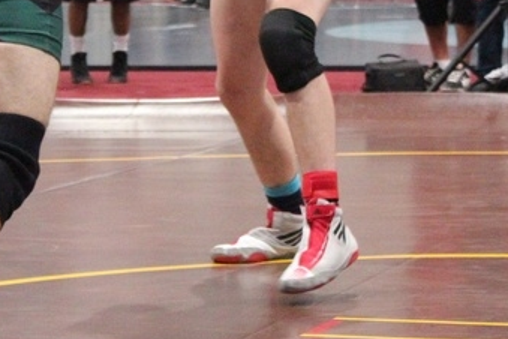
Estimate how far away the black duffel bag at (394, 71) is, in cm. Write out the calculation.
Opposite edges: (364, 73), (425, 73)
True size ~ 29.0 cm
Size in pixels = 425 - 364 = 61 px
Focal length ~ 2480 px
Depth = focal length * true size / size in pixels = 2480 * 29.0 / 61 = 1179.0 cm
